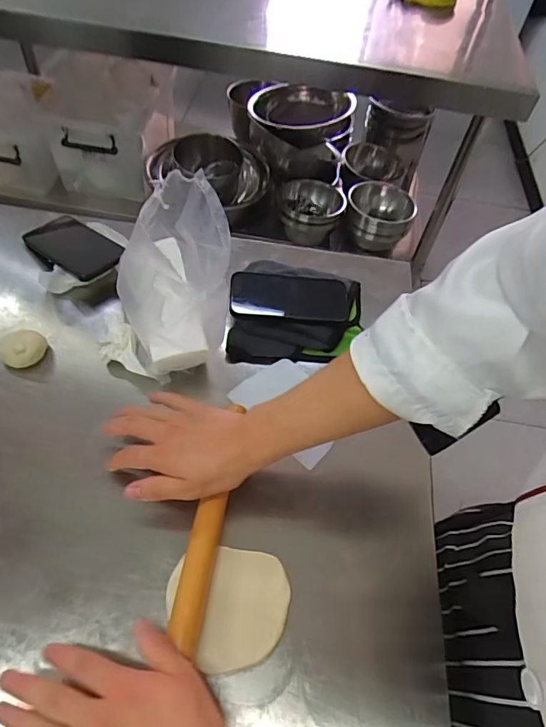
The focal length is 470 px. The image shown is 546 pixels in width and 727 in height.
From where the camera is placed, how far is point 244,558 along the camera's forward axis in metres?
0.440

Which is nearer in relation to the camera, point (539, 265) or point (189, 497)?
point (539, 265)

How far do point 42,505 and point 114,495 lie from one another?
69 millimetres

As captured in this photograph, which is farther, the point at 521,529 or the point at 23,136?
the point at 23,136

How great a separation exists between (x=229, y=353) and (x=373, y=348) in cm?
25.3

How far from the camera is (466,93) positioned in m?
1.061

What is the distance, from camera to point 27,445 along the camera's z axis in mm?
482

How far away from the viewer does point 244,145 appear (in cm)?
155.7

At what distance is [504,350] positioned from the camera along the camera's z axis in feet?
1.007

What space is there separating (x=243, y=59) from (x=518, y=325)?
104.7 cm

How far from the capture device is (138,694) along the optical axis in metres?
0.325

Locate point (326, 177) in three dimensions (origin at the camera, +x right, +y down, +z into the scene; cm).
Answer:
(18.0, -62.9, 157.3)

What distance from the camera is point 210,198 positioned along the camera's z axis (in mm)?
540

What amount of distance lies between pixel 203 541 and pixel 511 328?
312 mm

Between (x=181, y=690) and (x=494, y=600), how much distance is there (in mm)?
265

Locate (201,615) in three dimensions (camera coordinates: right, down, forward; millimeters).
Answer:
(-59, 210, 388)

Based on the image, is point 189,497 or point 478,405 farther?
point 189,497

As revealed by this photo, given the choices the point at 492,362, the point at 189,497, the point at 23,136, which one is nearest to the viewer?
the point at 492,362

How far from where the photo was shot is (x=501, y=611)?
1.247 feet

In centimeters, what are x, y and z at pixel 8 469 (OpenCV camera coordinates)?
(-26.7, 10.7, 47.0)

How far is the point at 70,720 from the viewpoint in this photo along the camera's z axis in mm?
321

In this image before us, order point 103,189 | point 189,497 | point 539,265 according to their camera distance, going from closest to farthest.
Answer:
point 539,265 < point 189,497 < point 103,189

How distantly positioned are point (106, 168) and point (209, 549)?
139.0cm
